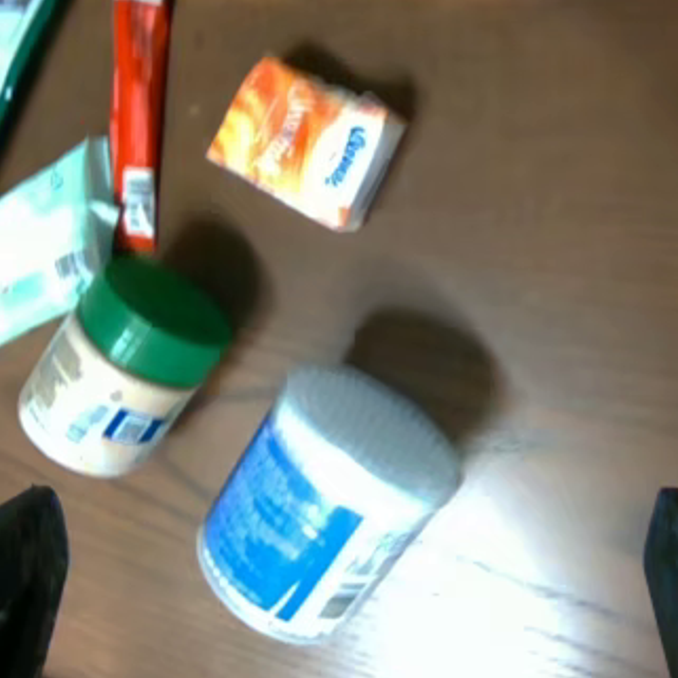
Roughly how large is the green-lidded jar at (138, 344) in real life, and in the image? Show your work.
Physical size ≈ 9.7 cm
Edges: (56, 458), (185, 281)
Size in the image = √((185 − 56)² + (458 − 281)²) = 219 px
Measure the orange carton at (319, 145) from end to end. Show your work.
Physical size ≈ 7.2 cm
Edges: (234, 103), (381, 177)
Size in the image = √((381 − 234)² + (177 − 103)²) = 165 px
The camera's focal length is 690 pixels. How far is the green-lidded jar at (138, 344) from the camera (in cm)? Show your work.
Depth = focal length × physical size ÷ size in the image = 690 × 9.7 ÷ 219 = 30.6 cm
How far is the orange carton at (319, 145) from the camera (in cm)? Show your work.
Depth = focal length × physical size ÷ size in the image = 690 × 7.2 ÷ 165 = 30.1 cm
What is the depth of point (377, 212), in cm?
30.7
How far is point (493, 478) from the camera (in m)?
0.294
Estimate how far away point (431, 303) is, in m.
0.300
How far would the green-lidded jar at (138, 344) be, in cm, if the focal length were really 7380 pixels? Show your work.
Depth = focal length × physical size ÷ size in the image = 7380 × 9.7 ÷ 219 = 326.9 cm
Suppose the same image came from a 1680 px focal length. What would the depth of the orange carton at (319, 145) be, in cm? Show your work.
Depth = focal length × physical size ÷ size in the image = 1680 × 7.2 ÷ 165 = 73.3 cm
